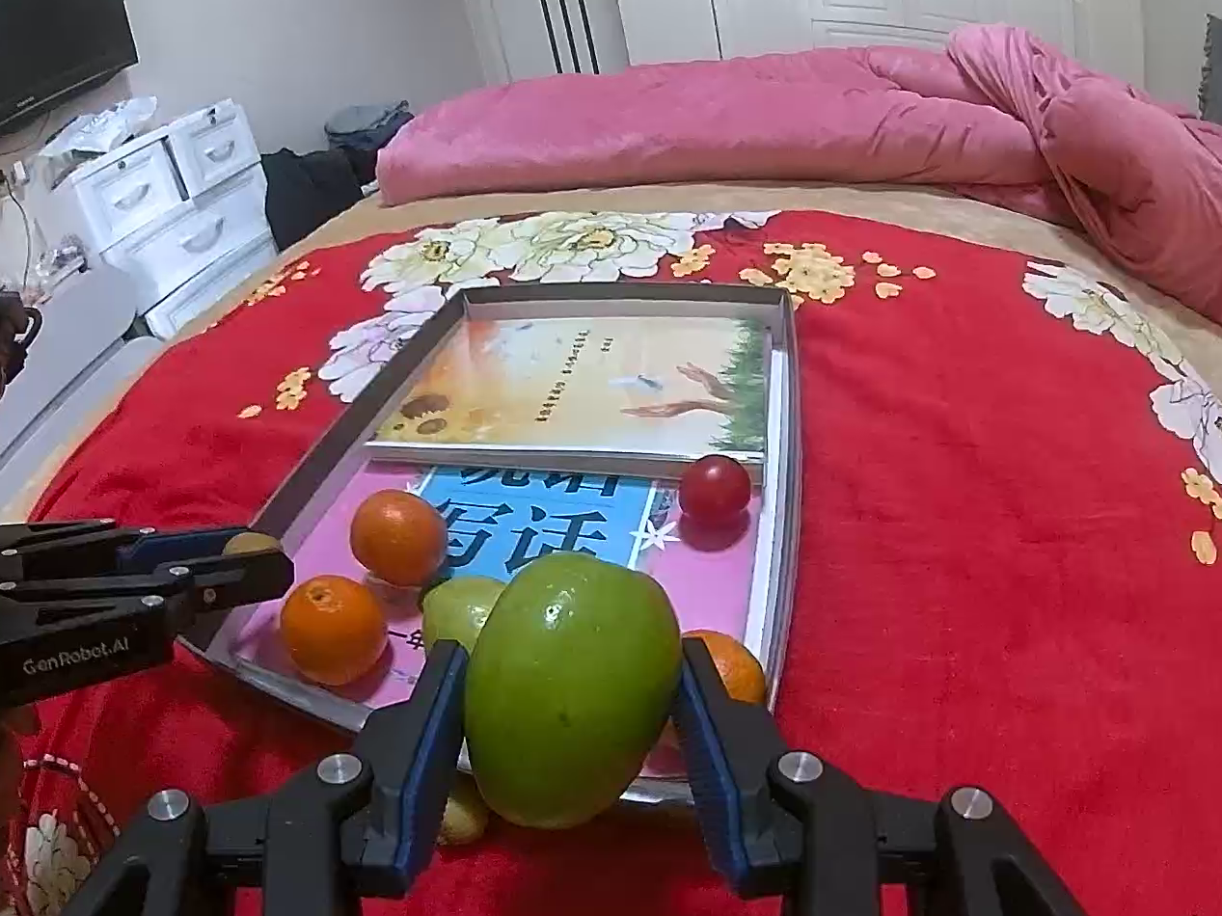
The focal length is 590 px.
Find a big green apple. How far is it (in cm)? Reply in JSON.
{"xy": [570, 699], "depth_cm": 8.9}
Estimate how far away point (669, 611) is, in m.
0.106
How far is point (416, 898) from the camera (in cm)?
15.3
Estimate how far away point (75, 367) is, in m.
0.899
